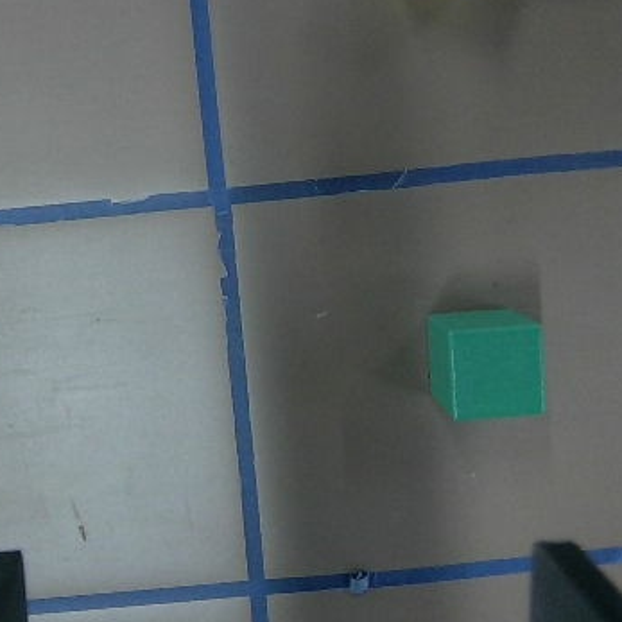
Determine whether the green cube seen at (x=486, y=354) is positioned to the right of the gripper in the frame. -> Yes
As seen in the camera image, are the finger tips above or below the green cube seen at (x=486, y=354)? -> Below
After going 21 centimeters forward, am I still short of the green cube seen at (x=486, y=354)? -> Yes
